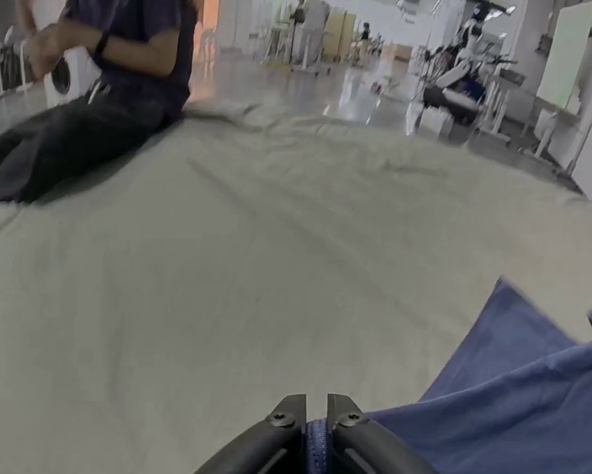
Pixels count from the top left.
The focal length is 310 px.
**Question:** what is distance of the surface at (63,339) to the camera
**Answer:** approximately 23.8cm

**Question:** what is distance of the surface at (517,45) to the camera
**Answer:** approximately 371.5cm

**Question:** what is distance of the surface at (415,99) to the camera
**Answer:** approximately 404.7cm

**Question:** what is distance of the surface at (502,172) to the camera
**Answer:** approximately 74.9cm

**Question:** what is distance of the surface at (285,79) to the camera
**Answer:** approximately 416.6cm

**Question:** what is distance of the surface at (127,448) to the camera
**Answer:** approximately 17.5cm

